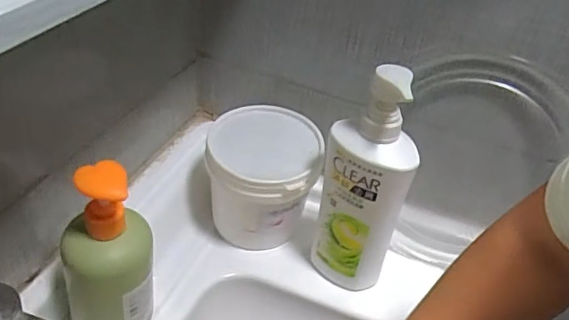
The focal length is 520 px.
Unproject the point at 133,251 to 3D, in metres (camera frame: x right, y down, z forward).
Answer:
(-0.124, 0.076, 0.432)

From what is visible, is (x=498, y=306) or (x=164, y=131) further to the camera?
(x=164, y=131)

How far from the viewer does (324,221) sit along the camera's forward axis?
1.783 feet

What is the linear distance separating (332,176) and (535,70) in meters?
0.224

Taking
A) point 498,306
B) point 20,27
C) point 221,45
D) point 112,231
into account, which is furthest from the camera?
point 221,45

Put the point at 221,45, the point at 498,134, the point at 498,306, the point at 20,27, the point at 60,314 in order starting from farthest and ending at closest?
the point at 221,45
the point at 498,134
the point at 60,314
the point at 498,306
the point at 20,27

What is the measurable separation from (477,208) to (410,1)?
24.2cm

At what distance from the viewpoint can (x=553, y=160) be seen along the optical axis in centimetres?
55.4

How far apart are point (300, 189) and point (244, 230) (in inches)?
3.47

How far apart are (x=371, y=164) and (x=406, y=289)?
0.701 ft

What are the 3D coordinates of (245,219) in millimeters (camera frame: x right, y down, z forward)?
(-42, 65, 566)

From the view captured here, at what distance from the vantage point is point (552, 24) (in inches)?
19.06

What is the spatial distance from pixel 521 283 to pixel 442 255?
23.8 centimetres

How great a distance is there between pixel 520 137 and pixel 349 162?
0.669ft

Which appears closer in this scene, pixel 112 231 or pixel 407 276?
pixel 112 231

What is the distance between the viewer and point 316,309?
0.571 m

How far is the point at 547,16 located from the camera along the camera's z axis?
1.584 ft

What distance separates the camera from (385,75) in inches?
17.54

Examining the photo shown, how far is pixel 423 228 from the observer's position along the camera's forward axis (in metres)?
0.613

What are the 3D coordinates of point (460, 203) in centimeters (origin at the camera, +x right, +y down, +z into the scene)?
(20.1, 5.0, 59.8)

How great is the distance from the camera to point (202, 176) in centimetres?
62.4

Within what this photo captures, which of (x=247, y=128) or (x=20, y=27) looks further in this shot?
(x=247, y=128)

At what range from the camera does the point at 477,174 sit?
581mm
